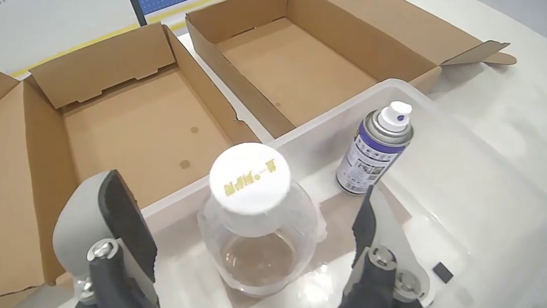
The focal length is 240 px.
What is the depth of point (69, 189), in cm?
27.7
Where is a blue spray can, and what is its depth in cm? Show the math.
Location: (377, 146)
Opposite edges: (357, 130), (393, 161)
Apparent size = sqrt((393 - 357)^2 + (161 - 130)^2) = 48 px
Real size: about 4.1 cm
Depth = focal length * real size / apparent size = 240 * 4.1 / 48 = 20.5 cm
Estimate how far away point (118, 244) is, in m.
0.087
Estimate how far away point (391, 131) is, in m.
0.194
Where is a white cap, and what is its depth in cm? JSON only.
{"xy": [250, 184], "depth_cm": 8.1}
